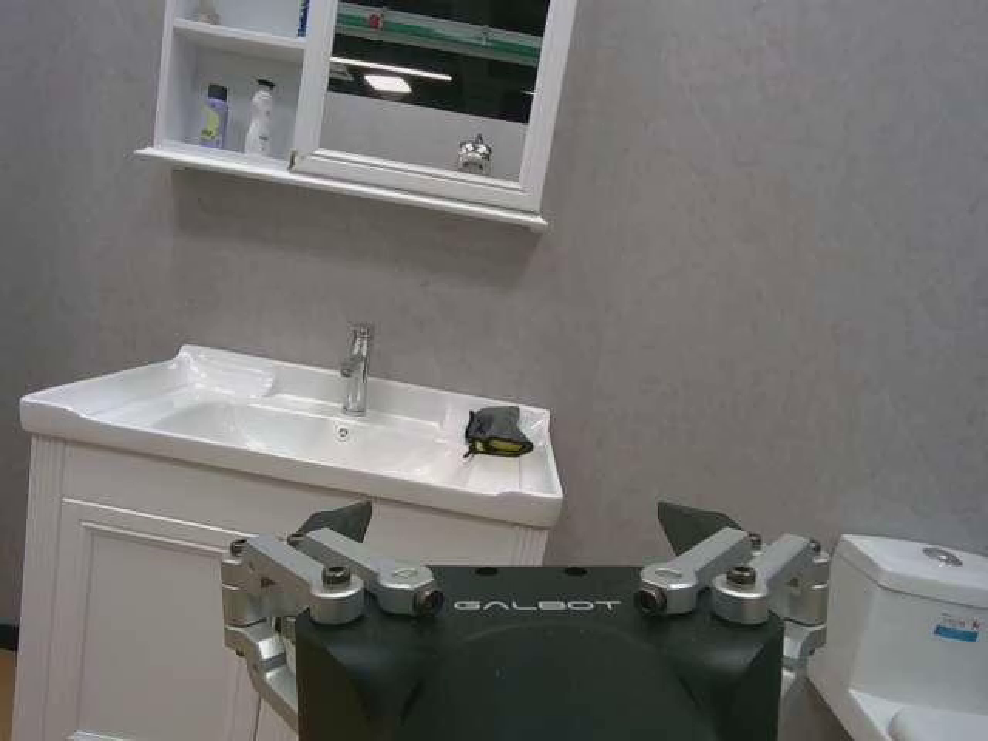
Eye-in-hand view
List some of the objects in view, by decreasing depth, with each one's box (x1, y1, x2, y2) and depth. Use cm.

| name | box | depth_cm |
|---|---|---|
| chrome faucet | [340, 323, 374, 417] | 121.3 |
| white bathroom cabinet | [137, 0, 576, 232] | 116.6 |
| white bottle | [244, 79, 275, 156] | 116.4 |
| dark gray cloth | [465, 406, 534, 457] | 115.9 |
| purple bottle | [199, 83, 228, 148] | 115.5 |
| white toilet | [809, 536, 988, 741] | 113.1 |
| white sink | [20, 346, 563, 528] | 112.6 |
| white bathroom cabinet | [14, 437, 545, 741] | 91.8 |

